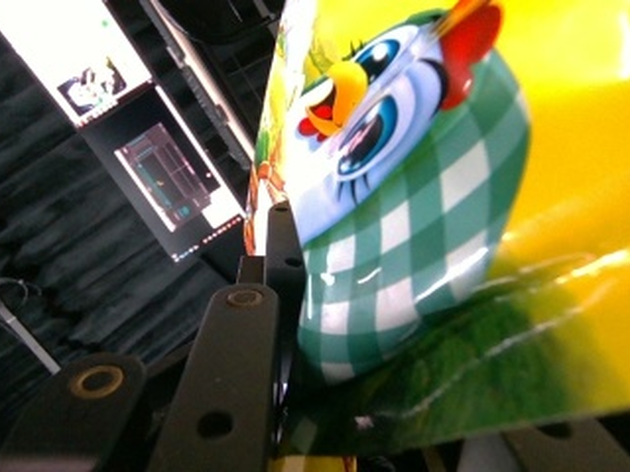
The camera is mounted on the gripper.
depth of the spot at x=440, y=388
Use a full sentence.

Measured from the camera, the spot at x=440, y=388 is 64 mm away.

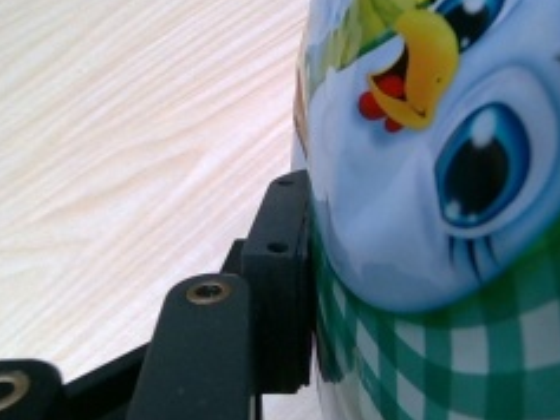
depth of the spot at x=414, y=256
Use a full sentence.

Measured from the camera, the spot at x=414, y=256 is 62 mm away.

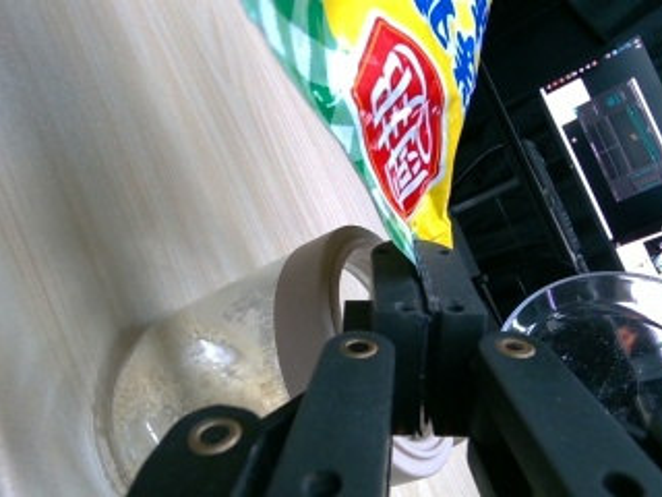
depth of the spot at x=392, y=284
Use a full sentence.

Measured from the camera, the spot at x=392, y=284 is 91 mm away.

